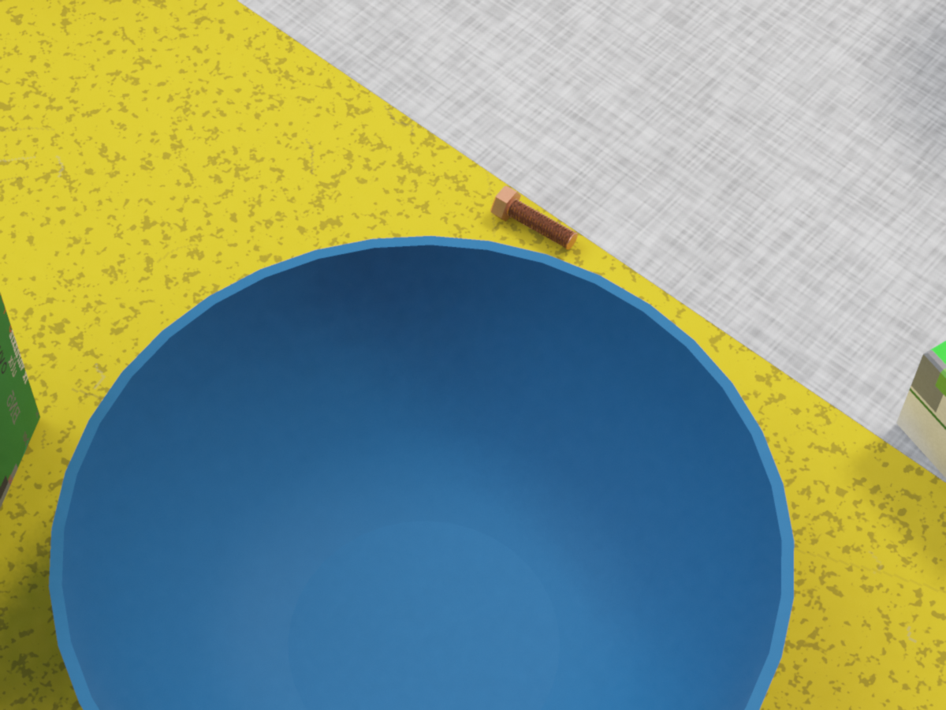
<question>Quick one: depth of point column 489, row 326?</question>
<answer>526 mm</answer>
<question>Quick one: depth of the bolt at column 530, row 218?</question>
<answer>589 mm</answer>
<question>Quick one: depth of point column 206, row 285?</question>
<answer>581 mm</answer>
